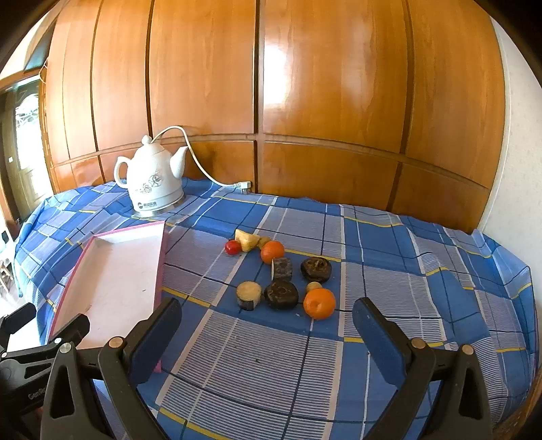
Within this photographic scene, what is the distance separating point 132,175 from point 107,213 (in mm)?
158

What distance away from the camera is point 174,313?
9.6cm

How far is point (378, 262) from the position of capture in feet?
1.128

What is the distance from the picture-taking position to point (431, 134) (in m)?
0.363

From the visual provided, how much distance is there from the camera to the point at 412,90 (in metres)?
0.319

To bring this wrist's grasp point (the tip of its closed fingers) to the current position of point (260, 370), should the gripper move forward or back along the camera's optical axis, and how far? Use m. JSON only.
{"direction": "forward", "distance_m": 0.064}

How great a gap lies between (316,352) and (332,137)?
46.8 centimetres

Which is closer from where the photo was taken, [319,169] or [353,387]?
[353,387]

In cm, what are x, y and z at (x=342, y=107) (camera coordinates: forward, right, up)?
(40.7, 18.3, 30.9)

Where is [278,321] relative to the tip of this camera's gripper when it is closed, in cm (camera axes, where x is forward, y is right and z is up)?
(12.2, 1.4, -7.3)

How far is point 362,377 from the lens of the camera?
0.177m

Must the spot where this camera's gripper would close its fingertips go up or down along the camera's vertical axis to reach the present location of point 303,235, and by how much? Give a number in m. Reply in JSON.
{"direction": "up", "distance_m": 0.039}

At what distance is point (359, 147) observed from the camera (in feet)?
1.491

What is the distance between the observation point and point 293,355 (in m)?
0.211

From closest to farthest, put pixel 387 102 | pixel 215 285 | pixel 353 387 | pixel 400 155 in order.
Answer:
pixel 353 387 → pixel 215 285 → pixel 387 102 → pixel 400 155

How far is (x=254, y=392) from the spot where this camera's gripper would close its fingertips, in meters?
0.131

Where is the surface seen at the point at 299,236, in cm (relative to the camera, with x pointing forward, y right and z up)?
(41.0, 6.5, 0.1)

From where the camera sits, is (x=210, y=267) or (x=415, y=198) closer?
(x=210, y=267)

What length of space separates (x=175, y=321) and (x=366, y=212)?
0.516 m

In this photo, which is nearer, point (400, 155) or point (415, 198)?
point (400, 155)

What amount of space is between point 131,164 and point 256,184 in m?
0.353

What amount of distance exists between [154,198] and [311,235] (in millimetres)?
375

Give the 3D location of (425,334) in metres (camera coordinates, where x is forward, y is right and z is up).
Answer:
(0.210, 0.230, -0.142)

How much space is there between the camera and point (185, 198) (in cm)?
54.2

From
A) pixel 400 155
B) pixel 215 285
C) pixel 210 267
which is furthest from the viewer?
pixel 400 155

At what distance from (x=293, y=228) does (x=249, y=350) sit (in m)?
0.274

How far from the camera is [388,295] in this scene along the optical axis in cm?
28.2
